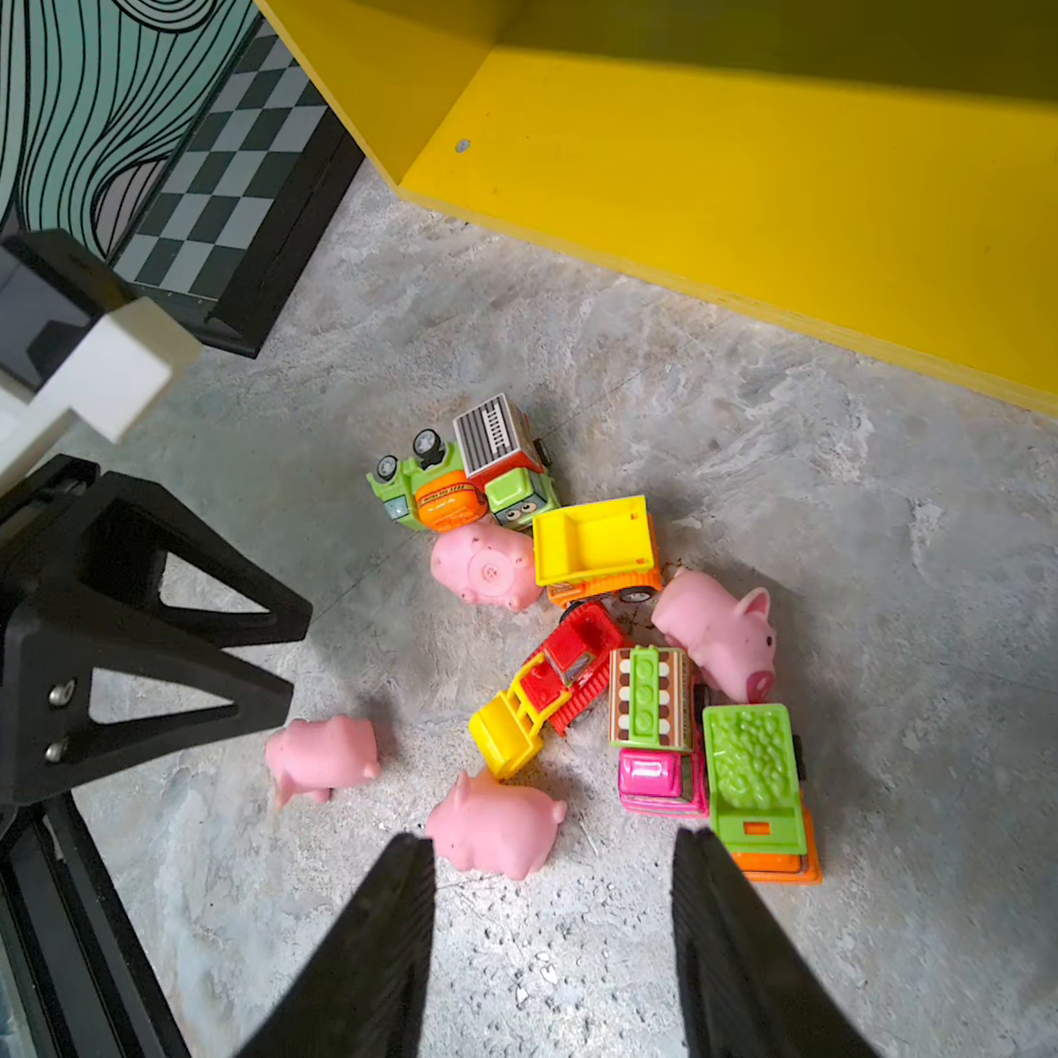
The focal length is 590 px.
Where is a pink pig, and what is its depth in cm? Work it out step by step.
Location: (722, 629)
Endpoints: (653, 620), (774, 651)
Size in the image = sqrt((774 - 653)**2 + (651 - 620)**2) = 125 px
True size ~ 3.8 cm
Depth = focal length * true size / size in the image = 590 * 3.8 / 125 = 17.9 cm
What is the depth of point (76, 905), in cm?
29.5
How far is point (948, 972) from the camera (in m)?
0.16
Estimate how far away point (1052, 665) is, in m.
0.17
